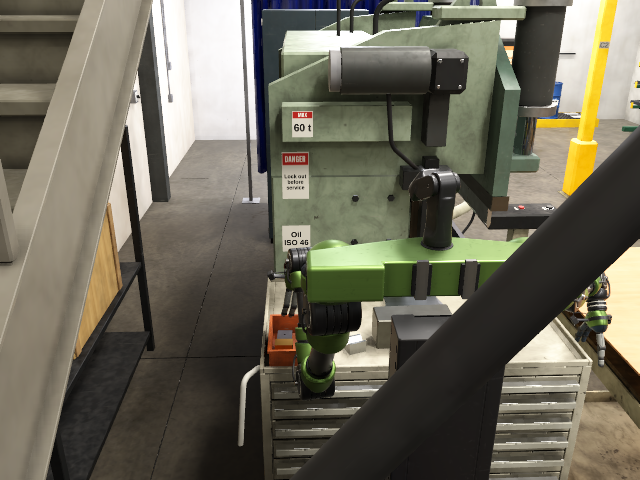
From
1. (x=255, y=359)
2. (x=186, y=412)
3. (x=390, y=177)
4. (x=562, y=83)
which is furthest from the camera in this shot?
(x=562, y=83)

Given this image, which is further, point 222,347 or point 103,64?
point 222,347

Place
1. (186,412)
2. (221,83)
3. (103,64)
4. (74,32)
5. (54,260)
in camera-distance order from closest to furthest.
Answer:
(54,260), (74,32), (103,64), (186,412), (221,83)

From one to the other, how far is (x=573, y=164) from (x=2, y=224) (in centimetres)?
674.1

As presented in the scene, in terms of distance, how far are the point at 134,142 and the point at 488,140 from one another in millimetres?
4498

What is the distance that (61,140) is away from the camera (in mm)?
1294

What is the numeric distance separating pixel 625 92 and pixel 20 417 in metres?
12.322

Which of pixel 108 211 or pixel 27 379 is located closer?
pixel 27 379

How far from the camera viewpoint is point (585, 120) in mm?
6591

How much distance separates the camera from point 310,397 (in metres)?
1.614

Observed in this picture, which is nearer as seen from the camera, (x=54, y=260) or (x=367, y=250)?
(x=367, y=250)

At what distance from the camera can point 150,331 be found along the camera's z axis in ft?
12.619

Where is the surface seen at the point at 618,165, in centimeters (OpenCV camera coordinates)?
(7.9, -2.0, 15.6)

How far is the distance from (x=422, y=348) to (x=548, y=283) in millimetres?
43

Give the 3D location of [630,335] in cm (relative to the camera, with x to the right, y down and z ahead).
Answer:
(112.8, 34.7, 213.0)

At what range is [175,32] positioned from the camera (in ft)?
26.862

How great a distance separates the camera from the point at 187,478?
9.427 ft

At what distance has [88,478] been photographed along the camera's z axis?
2694 millimetres

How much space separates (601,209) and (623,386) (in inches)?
87.06

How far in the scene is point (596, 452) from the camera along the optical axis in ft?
9.137

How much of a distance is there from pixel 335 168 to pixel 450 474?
1.423m

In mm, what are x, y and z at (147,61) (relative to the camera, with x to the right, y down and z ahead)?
(-1807, -1870, 6144)

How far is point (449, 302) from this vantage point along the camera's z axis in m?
2.268
